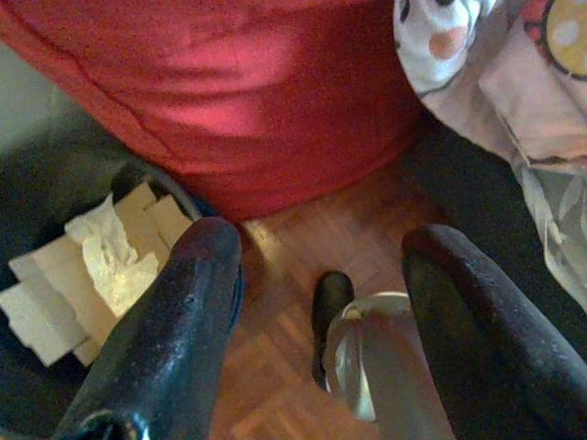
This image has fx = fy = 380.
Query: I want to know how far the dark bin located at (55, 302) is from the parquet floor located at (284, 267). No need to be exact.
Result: 338 mm
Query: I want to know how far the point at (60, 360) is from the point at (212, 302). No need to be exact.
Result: 500 mm
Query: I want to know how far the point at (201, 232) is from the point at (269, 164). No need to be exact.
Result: 340 mm
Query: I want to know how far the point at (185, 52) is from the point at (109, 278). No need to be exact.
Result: 371 mm
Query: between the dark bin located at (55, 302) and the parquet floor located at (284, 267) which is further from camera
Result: the parquet floor
